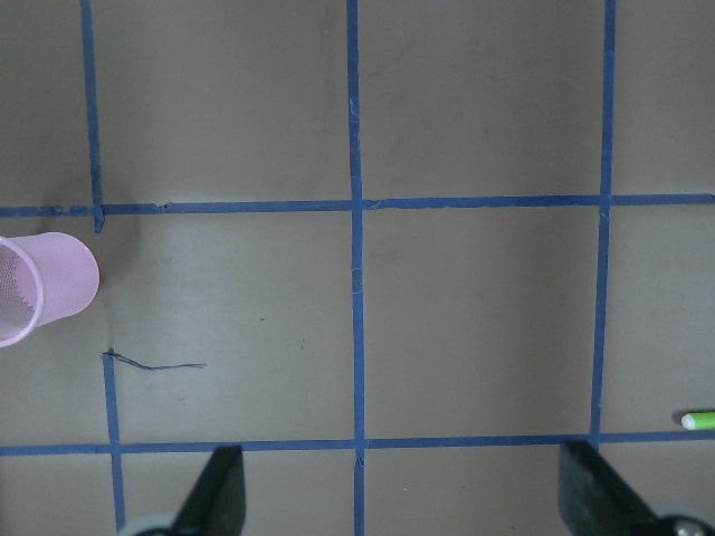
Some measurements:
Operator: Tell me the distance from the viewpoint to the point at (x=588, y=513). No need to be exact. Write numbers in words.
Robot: thirteen centimetres
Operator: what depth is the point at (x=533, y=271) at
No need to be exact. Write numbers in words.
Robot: fifty-one centimetres
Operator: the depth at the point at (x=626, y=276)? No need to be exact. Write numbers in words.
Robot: fifty-one centimetres
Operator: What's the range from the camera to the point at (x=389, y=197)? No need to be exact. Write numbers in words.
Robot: fifty centimetres
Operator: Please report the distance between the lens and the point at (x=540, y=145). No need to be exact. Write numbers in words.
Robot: forty-nine centimetres
